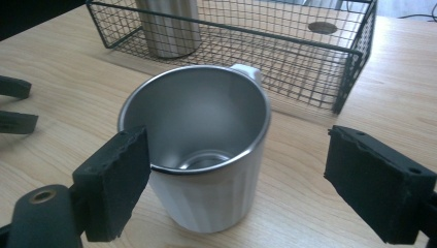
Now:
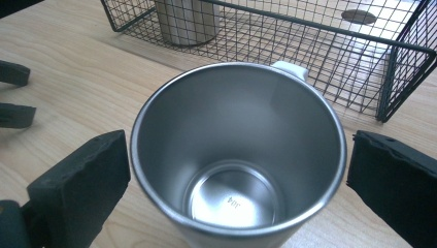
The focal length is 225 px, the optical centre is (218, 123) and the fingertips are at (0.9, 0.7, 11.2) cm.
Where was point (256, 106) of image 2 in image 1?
[218, 99]
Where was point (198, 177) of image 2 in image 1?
[180, 164]
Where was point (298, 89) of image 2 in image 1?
[245, 82]
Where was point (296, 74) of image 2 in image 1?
[247, 73]
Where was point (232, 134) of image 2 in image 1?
[202, 123]
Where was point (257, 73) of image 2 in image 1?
[215, 73]
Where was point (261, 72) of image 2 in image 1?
[218, 72]
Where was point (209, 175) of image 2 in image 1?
[190, 163]
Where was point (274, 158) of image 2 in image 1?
[239, 144]
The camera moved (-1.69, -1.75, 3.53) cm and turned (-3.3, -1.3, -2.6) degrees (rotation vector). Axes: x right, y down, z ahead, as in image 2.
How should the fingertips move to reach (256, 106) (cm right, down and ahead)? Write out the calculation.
Same point in image 1: (218, 99)
Lens distortion: small
Without the rotation = (218, 99) rotated by (3.3, 1.3, 2.6) degrees = (225, 86)
Parallax in x = 225 - 256 = -31 px
Pixels from centre = 225 - 218 = 7 px
Depth = (focal length * move right - pixels from centre * move ahead) / parallax = (225 * (-1.69) - 7 * 3.53) / (-31) = (-380.25 - 24.71) / (-31) = -404.96 / (-31) = 13.1 cm
Right of the camera = (x - centre x) * depth / focal length = (256 - 218) * 13.1 / 225 = 2.2 cm
Down from the camera = (y - centre y) * depth / focal length = (106 - 123) * 13.1 / 225 = -1.0 cm
From the fingertips = (right, down, depth) - fingertips = (2.2, -1.0, 13.1) - (0.9, 0.7, 11.2) = (1.3, -1.7, 1.9) cm
Would closing now pinch that exact spot? no
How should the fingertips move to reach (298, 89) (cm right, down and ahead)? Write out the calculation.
Same point in image 1: (245, 82)
Lens distortion: small
Without the rotation = (245, 82) rotated by (3.3, 1.3, 2.6) degrees = (253, 70)
Parallax in x = 253 - 298 = -45 px
Pixels from centre = 253 - 218 = 35 px
Depth = (focal length * move right - pixels from centre * move ahead) / parallax = (225 * (-1.69) - 35 * 3.53) / (-45) = (-380.25 - 123.55) / (-45) = -503.8 / (-45) = 11.2 cm
Right of the camera = (x - centre x) * depth / focal length = (298 - 218) * 11.2 / 225 = 4.0 cm
Down from the camera = (y - centre y) * depth / focal length = (89 - 123) * 11.2 / 225 = -1.7 cm
From the fingertips = (right, down, depth) - fingertips = (4.0, -1.7, 11.2) - (0.9, 0.7, 11.2) = (3.1, -2.4, 0.0) cm
Would closing now pinch that exact spot? no
